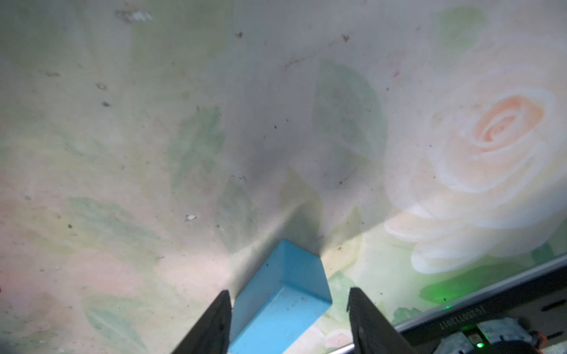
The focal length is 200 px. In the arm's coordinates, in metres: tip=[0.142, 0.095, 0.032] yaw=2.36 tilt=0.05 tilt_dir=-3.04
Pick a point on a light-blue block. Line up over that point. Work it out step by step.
Light-blue block: at (279, 306)
Where the gripper would land: (285, 294)
Error right in the image ≈ -0.003 m
Error up in the image ≈ 0.000 m
Image right, in the arm's axes = (cos(yaw), sin(yaw)) = (cos(2.36), sin(2.36)) = (-0.710, 0.704)
Image up, in the arm's axes = (-sin(yaw), cos(yaw)) = (-0.704, -0.710)
Move = error right × image right + error up × image up = -0.003 × (-0.710, 0.704) + 0.000 × (-0.704, -0.710) = (0.002, -0.002) m
New position = tip + move = (0.142, 0.095) + (0.002, -0.002) = (0.144, 0.093) m
Length of the move = √(0.002² + (-0.002)²) = 0.003 m
Lined up already (within 0.02 m)? 0.003 < 0.02, so yes
